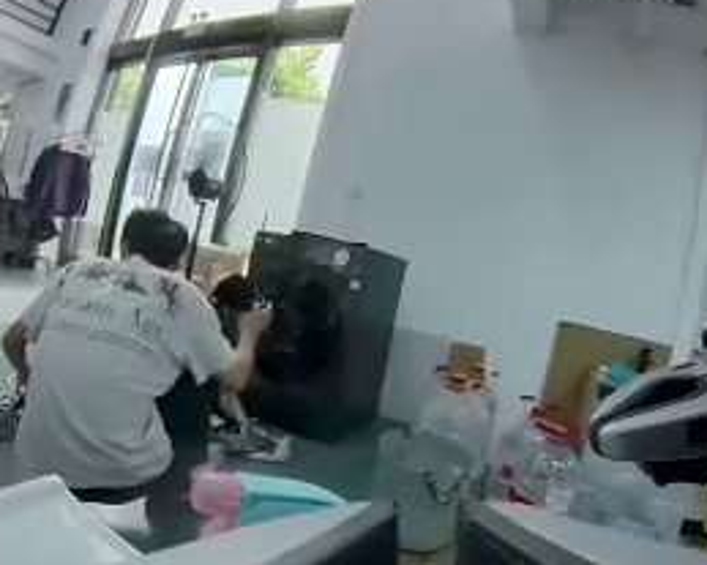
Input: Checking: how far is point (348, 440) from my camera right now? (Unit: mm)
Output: ~1868 millimetres
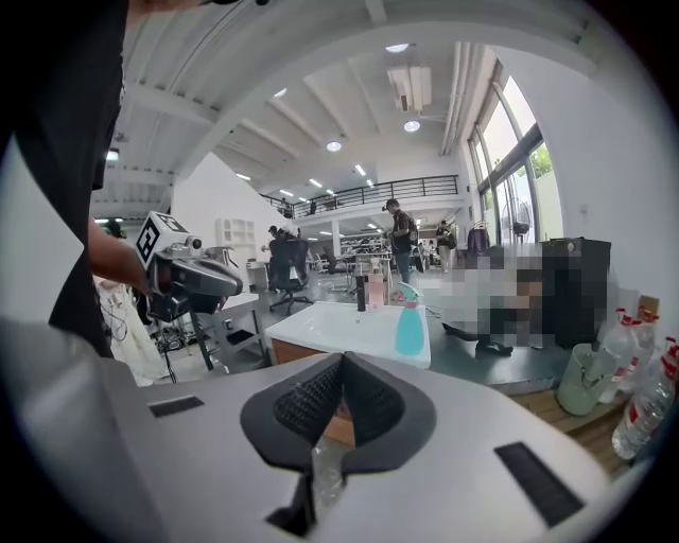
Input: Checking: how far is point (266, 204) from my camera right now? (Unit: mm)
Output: ~4785 millimetres
